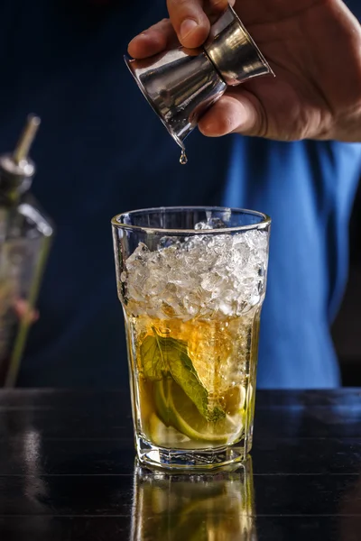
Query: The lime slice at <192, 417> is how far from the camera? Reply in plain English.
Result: Its depth is about 632mm.
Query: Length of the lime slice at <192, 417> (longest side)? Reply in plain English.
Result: It's about 48mm long.
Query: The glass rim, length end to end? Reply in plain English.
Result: It measures roughly 84mm.
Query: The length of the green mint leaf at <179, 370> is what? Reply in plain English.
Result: around 57mm
